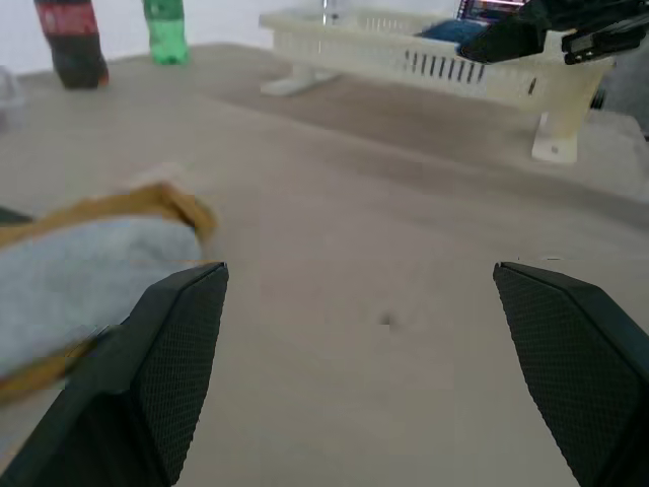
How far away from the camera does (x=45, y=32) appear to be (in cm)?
45.9

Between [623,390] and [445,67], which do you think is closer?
[623,390]

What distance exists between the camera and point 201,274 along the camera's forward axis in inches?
3.47

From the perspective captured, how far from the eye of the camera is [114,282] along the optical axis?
189mm

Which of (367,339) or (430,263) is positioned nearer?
(367,339)

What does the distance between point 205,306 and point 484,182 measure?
0.326 metres

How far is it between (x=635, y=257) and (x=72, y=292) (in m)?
0.341

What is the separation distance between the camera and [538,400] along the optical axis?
8.3 centimetres

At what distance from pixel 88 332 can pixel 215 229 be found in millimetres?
111

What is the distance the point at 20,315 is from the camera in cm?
16.9

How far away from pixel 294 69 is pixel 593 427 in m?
0.574

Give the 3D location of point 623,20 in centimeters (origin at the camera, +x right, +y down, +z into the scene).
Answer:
(20.4, -15.4, 27.2)

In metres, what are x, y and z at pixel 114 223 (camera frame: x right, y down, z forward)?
(-0.116, -0.012, 0.219)

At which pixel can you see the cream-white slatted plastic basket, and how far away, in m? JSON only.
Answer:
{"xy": [426, 51], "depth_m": 0.376}

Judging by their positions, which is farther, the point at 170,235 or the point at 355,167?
the point at 355,167

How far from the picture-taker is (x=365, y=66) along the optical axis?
419mm

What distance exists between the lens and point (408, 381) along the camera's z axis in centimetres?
17.8

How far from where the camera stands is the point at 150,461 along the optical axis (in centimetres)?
6.2
